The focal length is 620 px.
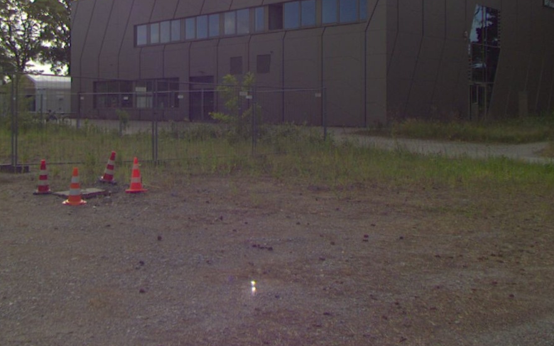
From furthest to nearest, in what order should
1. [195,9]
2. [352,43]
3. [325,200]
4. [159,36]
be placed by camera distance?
[159,36] → [195,9] → [352,43] → [325,200]

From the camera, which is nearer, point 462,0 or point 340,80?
point 340,80

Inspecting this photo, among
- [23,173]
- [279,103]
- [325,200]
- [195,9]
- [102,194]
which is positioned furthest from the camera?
[195,9]

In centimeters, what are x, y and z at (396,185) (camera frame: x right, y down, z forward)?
(207, 19, 1183)

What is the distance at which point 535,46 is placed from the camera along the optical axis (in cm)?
4839

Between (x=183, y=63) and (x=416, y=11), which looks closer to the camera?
(x=416, y=11)

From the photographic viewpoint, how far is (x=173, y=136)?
77.2 feet

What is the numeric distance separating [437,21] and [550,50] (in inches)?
704

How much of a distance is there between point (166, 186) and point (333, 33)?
25847 millimetres

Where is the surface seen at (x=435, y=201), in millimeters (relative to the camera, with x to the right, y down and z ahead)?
(2332, 393, 10113)

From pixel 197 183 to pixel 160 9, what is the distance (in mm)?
34851

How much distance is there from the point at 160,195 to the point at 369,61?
25475 mm

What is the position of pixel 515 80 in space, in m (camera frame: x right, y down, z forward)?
(16.05, -6.22, 45.77)

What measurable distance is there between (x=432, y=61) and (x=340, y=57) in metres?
5.48

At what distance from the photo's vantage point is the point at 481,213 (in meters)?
9.42

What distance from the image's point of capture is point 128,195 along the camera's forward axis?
9.24 metres

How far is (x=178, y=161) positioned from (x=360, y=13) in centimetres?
2634

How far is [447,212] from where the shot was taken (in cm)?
939

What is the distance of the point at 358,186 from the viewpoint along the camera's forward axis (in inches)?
446

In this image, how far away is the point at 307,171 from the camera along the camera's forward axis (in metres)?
14.1

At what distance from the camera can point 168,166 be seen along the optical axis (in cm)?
1384

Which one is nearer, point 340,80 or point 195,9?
point 340,80

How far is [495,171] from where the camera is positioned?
13.5 meters
